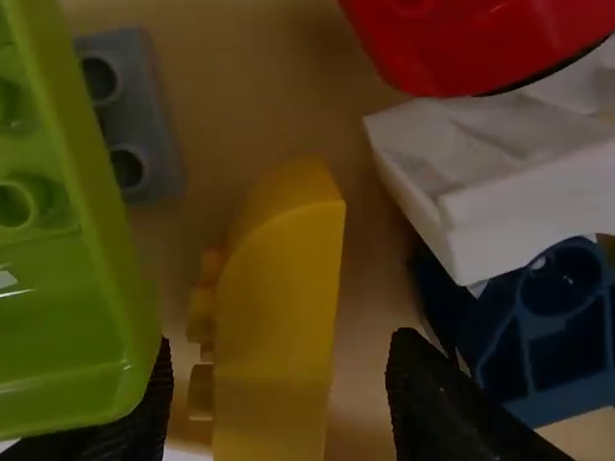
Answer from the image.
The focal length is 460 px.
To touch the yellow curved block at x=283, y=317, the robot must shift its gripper 0 mm to the right, 19 mm up and 9 mm back.
